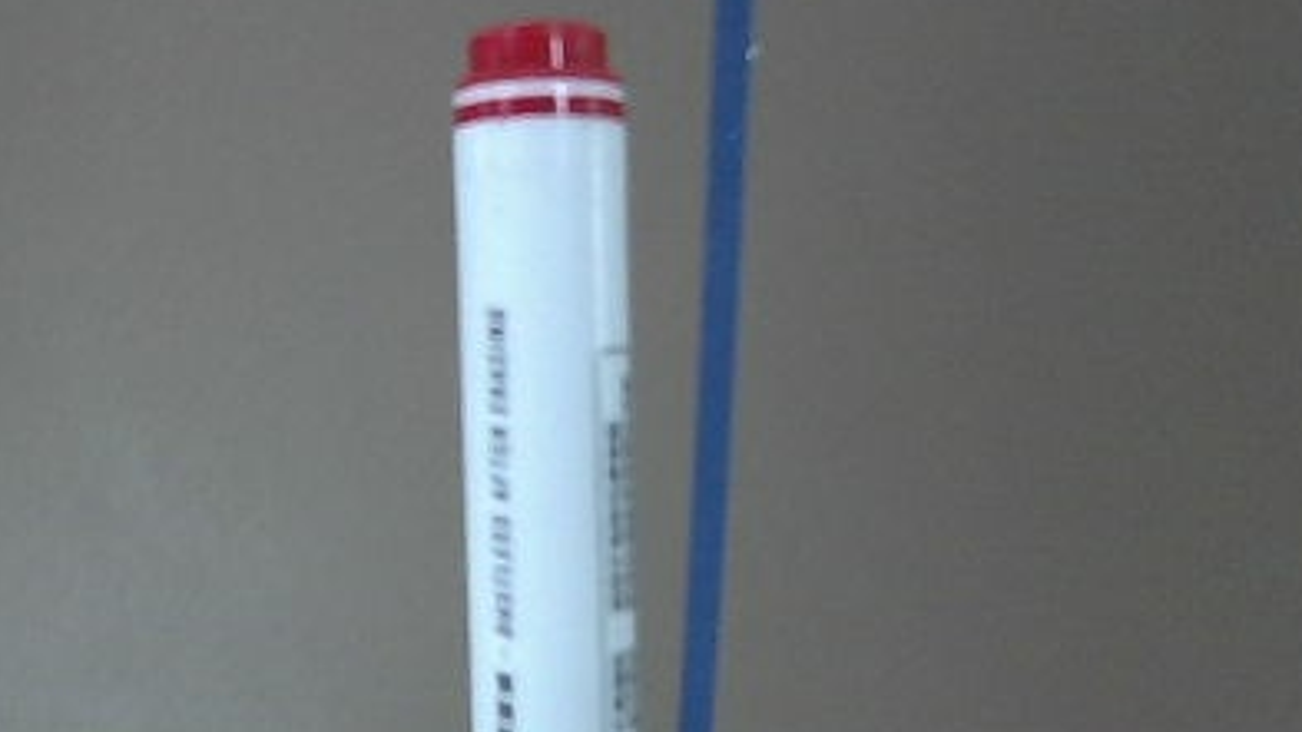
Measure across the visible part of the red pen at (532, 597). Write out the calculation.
Physical size ≈ 1.4 cm
Endpoints: (468, 599), (634, 594)
Size in pixels = √((634 − 468)² + (599 − 594)²) = 166 px
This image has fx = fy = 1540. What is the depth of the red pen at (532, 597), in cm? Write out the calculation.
Depth = focal length × physical size / size in pixels = 1540 × 1.4 / 166 = 13.0 cm
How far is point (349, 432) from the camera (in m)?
0.46
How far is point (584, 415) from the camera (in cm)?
12.3
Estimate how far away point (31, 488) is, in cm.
49.8
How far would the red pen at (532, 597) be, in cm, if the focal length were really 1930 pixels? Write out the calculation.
Depth = focal length × physical size / size in pixels = 1930 × 1.4 / 166 = 16.3 cm
